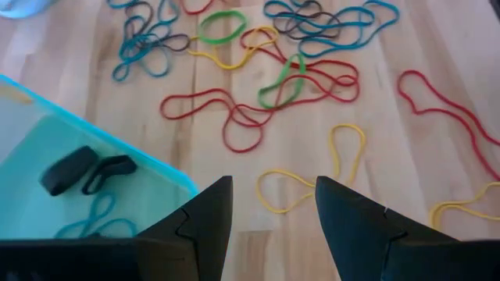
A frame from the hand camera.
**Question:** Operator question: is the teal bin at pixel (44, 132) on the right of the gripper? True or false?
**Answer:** false

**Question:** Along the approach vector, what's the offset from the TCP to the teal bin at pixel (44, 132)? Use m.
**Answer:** 0.179 m

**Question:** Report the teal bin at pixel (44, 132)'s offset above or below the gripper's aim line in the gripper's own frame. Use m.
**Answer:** down by 0.032 m

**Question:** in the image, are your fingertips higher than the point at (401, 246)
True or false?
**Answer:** true

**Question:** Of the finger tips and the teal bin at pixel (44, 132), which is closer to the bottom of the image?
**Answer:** the finger tips

